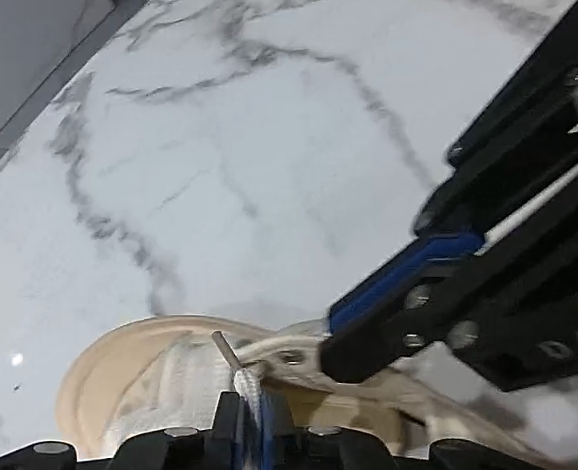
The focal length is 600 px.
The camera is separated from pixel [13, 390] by 14.1 inches.
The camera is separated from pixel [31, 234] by 18.0 inches.
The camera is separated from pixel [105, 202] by 17.6 inches.
